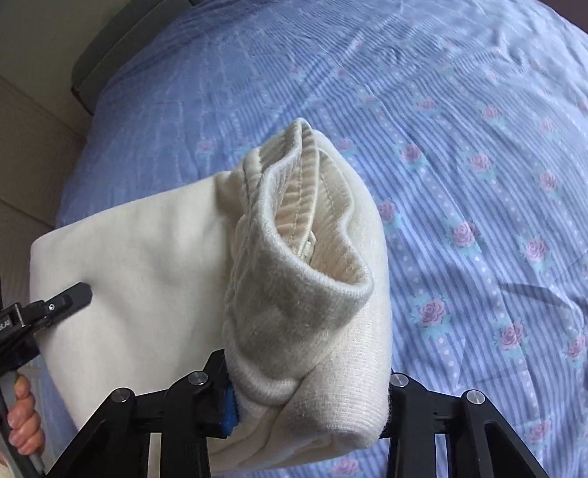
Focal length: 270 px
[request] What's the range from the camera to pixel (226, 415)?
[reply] 6.8 centimeters
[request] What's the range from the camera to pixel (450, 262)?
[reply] 17.6 centimeters
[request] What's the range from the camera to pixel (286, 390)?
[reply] 7.4 centimeters
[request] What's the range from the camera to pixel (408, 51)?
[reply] 26.4 centimeters
